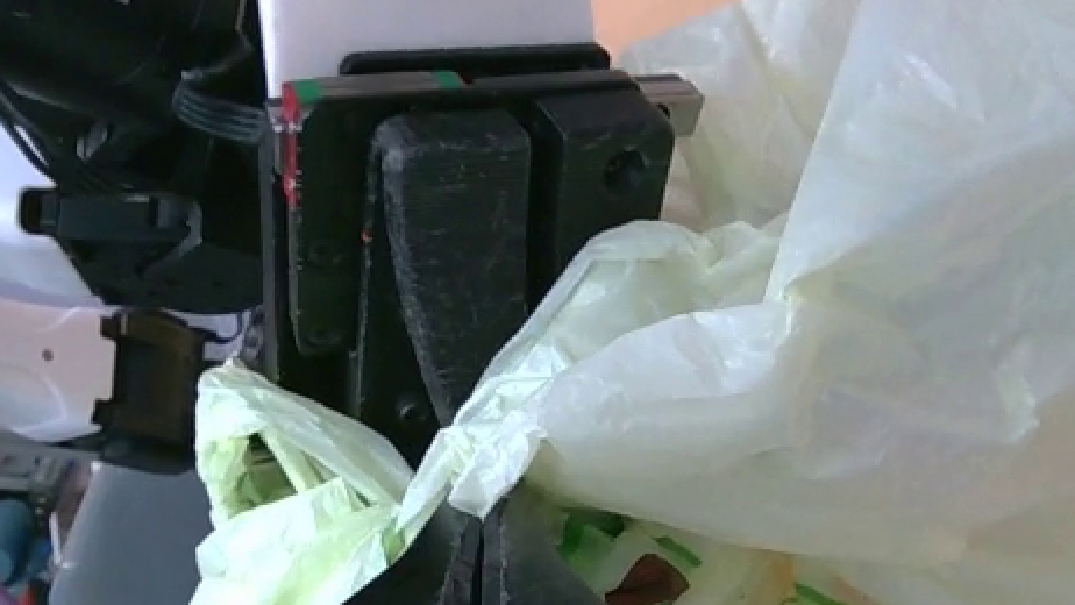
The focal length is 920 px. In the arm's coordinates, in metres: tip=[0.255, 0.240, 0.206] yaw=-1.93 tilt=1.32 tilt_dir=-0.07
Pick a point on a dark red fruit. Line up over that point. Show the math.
Dark red fruit: at (648, 592)
Going straight down, the gripper lands at: (977, 568)
Error right in the image ≈ 0.010 m (as if seen from straight overhead; perspective puts the point's pixel left of the landing spot)
Error up in the image ≈ -0.015 m
Image right, in the arm's axes = (cos(yaw), sin(yaw)) = (cos(-1.93), sin(-1.93)) = (-0.352, -0.936)
Image up, in the arm's axes = (-sin(yaw), cos(yaw)) = (0.936, -0.352)
Move = error right × image right + error up × image up = 0.010 × (-0.352, -0.936) + (-0.015) × (0.936, -0.352) = (-0.018, -0.004) m
Goal = tip + move = (0.255, 0.240) + (-0.018, -0.004) = (0.237, 0.236) m
Distance to move = √((-0.018)² + (-0.004)²) = 0.018 m
Lined up before the move (within 0.02 m)? 0.018 < 0.02, so yes
